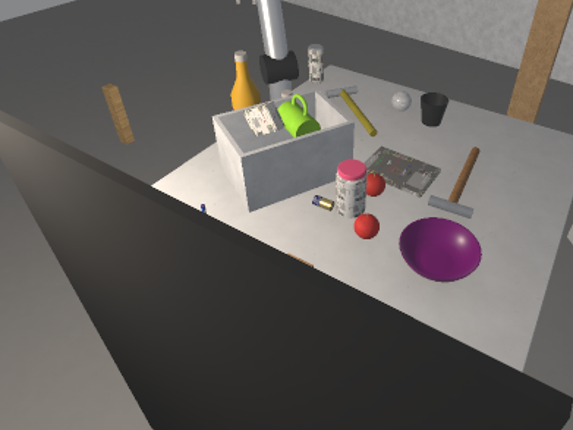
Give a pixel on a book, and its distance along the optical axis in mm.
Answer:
(402,170), 1200 mm

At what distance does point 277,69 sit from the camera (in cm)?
125.8

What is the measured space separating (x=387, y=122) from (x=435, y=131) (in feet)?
0.516

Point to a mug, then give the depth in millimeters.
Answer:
[298, 118], 1095 millimeters

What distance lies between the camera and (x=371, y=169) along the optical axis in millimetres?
1213

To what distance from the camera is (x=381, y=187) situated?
43.85 inches

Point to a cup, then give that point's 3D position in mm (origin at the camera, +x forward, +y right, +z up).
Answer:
[433, 113], at (1321, 452, 314)

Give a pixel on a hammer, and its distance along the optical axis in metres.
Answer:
(353, 106), 1.433 metres

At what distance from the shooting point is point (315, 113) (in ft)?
4.179

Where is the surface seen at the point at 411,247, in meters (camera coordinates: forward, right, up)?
(0.997, 0.280, -0.071)

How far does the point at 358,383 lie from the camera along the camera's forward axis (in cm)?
59.9

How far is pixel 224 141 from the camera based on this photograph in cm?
111.6

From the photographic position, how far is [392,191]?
1158 millimetres

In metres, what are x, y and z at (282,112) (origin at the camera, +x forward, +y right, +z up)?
(1.144, -0.011, 0.265)

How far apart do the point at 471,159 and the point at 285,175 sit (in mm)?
528

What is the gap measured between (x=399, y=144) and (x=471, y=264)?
1.619 ft

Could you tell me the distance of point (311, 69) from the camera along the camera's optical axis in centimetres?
157.4

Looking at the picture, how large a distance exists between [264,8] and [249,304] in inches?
34.49
